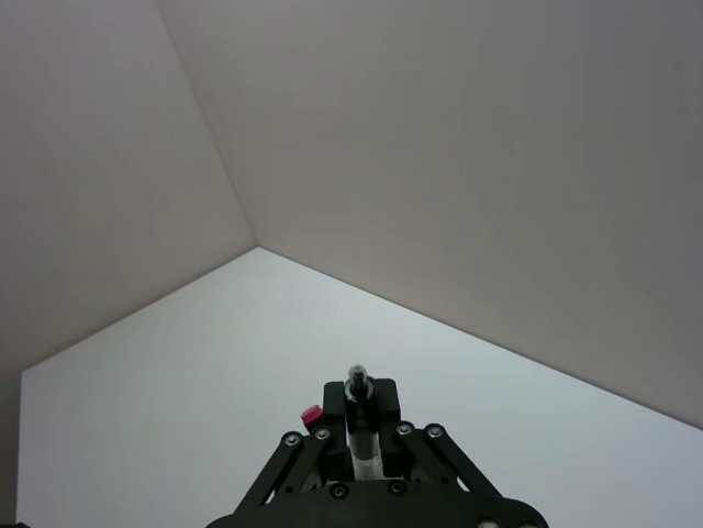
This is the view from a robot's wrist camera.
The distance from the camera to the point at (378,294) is 64.9 centimeters.
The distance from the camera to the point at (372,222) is 56.9 centimeters.
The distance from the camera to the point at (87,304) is 79.9 centimeters.
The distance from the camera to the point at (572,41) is 28.0 centimeters.
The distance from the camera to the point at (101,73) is 73.2 centimeters.
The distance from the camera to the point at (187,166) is 84.5 centimeters.
